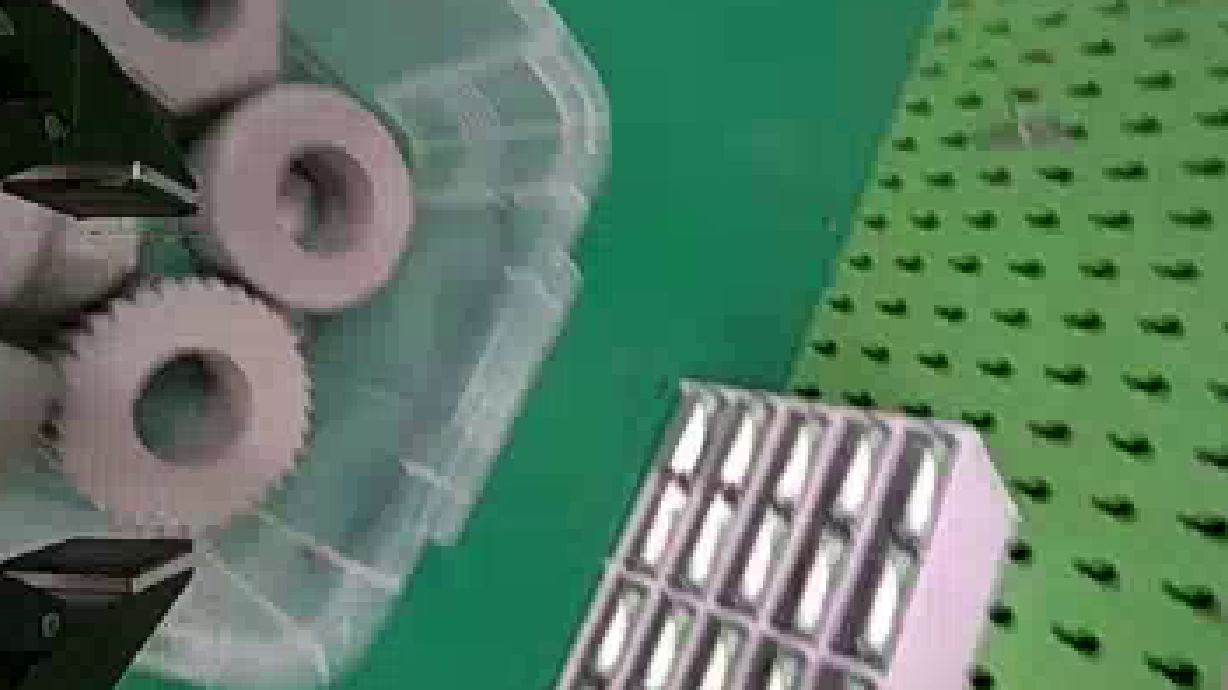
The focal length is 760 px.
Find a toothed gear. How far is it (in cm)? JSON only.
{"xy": [183, 495], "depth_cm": 31.2}
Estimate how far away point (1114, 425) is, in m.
0.56
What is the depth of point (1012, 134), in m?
0.72
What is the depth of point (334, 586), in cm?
29.3
